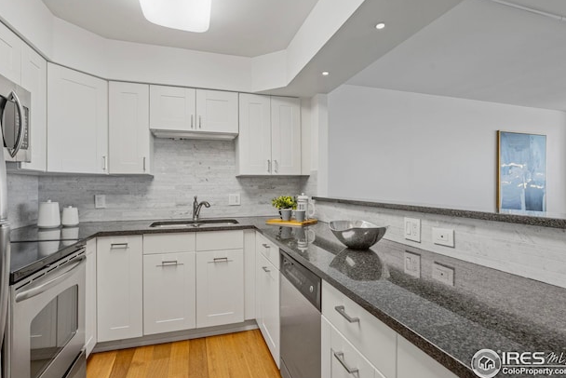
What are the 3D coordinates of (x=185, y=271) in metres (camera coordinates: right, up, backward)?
(-0.76, -0.65, -2.31)

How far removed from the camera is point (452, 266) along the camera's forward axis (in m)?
1.16

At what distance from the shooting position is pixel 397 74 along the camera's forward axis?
3111 mm

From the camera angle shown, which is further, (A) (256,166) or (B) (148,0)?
(A) (256,166)

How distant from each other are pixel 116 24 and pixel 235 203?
70.9 inches

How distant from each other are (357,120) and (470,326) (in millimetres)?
3044

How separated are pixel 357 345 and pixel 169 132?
93.4 inches

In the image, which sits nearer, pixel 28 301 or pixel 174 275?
pixel 28 301

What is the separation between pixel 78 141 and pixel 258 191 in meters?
1.62

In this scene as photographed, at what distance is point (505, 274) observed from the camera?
1049mm

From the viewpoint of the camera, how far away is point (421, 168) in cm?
372

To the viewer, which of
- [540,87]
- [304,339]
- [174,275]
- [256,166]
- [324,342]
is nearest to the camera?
[324,342]

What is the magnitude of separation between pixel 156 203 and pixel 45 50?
142cm

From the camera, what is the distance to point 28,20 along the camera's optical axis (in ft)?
6.07

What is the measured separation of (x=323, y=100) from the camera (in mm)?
2865

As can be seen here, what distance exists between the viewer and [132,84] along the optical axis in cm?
252

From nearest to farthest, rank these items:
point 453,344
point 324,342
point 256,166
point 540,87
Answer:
1. point 453,344
2. point 324,342
3. point 256,166
4. point 540,87

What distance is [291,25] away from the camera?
2239mm

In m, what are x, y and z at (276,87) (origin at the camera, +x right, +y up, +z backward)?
(-0.06, 0.93, -2.69)

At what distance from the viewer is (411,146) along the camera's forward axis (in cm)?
368

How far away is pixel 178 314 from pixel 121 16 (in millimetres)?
2268

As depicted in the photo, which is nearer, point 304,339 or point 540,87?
point 304,339

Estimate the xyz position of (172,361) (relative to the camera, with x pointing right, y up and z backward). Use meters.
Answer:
(-0.77, -1.21, -2.07)
